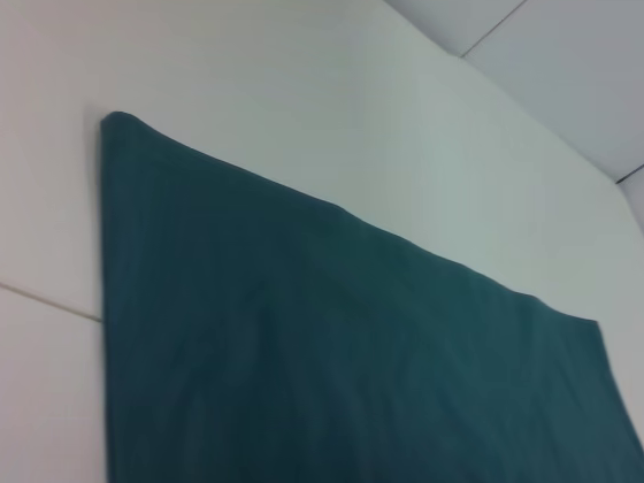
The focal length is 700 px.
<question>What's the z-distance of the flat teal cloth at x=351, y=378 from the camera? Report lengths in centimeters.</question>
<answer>Its depth is about 40.7 centimeters.</answer>
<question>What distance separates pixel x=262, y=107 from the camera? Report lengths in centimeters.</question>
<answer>50.7 centimeters from the camera.</answer>
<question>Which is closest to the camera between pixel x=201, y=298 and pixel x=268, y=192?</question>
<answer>Pixel x=201, y=298 is closer.</answer>
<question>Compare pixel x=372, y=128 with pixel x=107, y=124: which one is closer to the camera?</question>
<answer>Pixel x=107, y=124 sits closer.</answer>
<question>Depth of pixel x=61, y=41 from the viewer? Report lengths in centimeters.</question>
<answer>It's about 40.1 centimeters away.</answer>
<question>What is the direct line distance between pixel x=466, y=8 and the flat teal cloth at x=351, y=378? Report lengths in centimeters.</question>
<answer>Around 57.2 centimeters.</answer>
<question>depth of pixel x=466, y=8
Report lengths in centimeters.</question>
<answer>The camera is 82.9 centimeters from pixel x=466, y=8.</answer>
